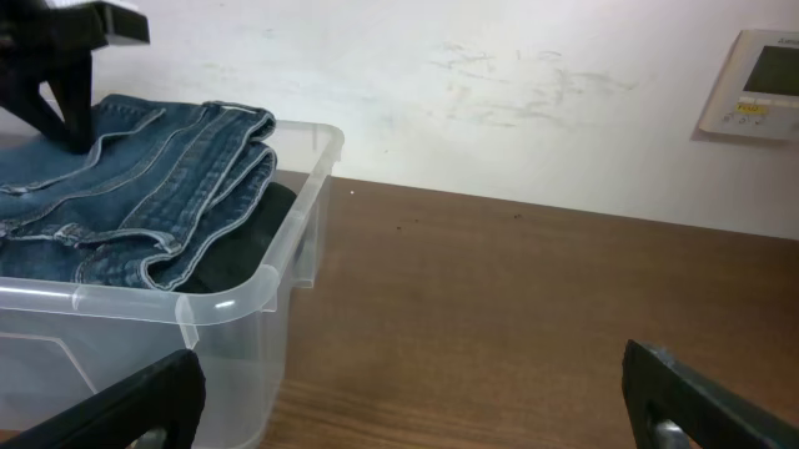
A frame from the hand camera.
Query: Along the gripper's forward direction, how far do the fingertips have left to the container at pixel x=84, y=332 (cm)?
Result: The container is 7.0cm ahead.
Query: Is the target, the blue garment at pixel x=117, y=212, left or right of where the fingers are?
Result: Left.
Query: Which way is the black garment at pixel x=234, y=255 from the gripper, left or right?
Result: My answer: left.
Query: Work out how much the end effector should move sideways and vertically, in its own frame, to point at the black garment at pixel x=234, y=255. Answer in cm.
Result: The gripper should go 10.8cm to the left and 5.9cm down.
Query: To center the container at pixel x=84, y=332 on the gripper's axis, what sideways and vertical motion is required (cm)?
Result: In the gripper's own frame, pointing the fingers straight at the container at pixel x=84, y=332 calls for a shift of 14.0cm to the left and 4.8cm down.
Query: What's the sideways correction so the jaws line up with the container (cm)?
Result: Estimate: 14.0cm to the left.
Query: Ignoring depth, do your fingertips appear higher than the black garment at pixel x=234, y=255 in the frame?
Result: No.
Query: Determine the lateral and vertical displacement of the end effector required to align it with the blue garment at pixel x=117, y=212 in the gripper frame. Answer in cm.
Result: Aligning the claw with the blue garment at pixel x=117, y=212 in gripper coordinates takes 17.5cm to the left and 2.7cm down.
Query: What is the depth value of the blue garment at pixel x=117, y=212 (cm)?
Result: Approximately 25.2cm.
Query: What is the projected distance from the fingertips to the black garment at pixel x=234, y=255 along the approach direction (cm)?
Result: Roughly 16.2cm.
